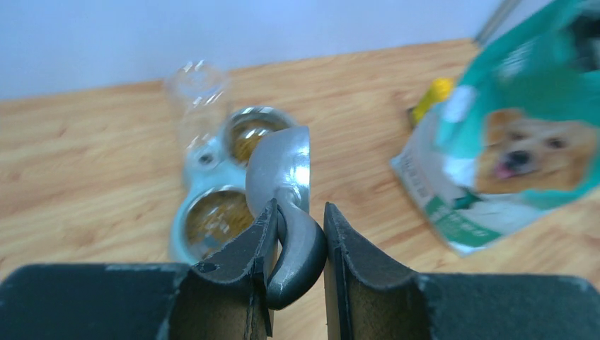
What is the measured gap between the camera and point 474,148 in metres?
0.35

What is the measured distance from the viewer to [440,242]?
52.4 cm

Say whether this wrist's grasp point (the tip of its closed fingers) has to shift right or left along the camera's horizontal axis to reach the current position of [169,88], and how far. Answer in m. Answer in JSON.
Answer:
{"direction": "left", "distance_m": 0.138}

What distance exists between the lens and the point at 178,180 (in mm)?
484

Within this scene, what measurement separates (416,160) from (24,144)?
597 mm

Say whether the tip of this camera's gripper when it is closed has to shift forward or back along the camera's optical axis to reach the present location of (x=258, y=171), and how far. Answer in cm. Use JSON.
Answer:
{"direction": "forward", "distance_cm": 4.0}

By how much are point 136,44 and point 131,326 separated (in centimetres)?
59.0

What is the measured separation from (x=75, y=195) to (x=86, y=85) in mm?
211

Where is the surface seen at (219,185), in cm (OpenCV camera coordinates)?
(-12.2, 1.9, 43.6)

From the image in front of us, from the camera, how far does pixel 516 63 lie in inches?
11.51

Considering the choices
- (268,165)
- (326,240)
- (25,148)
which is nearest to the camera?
(326,240)

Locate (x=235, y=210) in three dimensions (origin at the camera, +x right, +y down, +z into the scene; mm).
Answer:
(-101, 54, 444)

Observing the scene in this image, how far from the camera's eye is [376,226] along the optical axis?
20.29 inches

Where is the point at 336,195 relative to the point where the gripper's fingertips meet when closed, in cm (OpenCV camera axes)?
(5.5, 2.1, 38.0)

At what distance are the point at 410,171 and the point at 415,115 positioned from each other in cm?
20.6

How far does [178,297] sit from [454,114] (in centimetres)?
38.7

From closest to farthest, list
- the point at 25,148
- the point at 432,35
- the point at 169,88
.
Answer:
the point at 169,88 → the point at 25,148 → the point at 432,35

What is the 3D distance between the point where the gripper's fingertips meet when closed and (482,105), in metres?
0.28

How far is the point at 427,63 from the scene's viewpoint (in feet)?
2.56

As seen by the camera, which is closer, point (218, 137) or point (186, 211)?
point (186, 211)

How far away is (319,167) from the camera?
21.71 inches

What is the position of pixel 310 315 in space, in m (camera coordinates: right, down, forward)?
(0.008, 0.199, 0.424)

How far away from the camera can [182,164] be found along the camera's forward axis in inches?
19.70

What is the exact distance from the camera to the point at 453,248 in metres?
0.51

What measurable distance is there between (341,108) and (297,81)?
0.367 feet

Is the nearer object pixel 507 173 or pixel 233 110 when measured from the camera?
pixel 507 173
